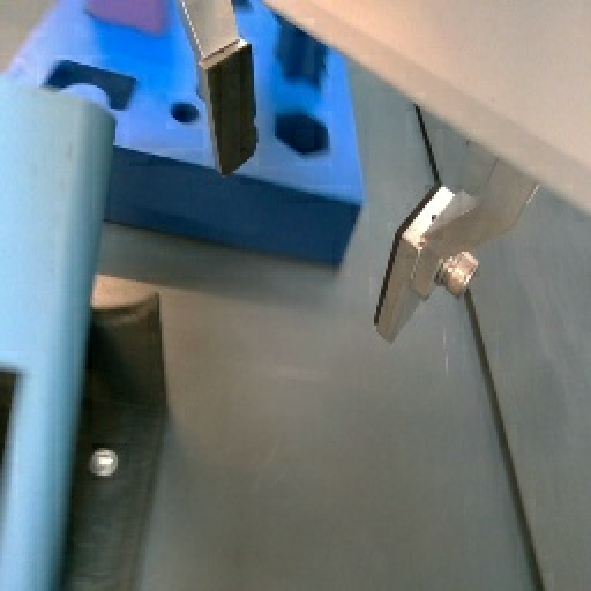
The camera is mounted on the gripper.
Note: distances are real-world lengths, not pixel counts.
the point at column 148, row 98 ↔ the point at column 105, row 42 distance: 6 centimetres
the point at column 176, row 485 camera distance: 18 centimetres
the point at column 220, row 178 depth: 22 centimetres
the point at column 559, row 449 → the point at column 252, row 368 length: 18 centimetres
point-to-point distance the point at column 220, row 178–the point at column 176, row 485: 13 centimetres
estimated depth of the point at column 148, row 98: 24 centimetres
closer one (the point at column 252, row 368, the point at column 105, row 42): the point at column 252, row 368
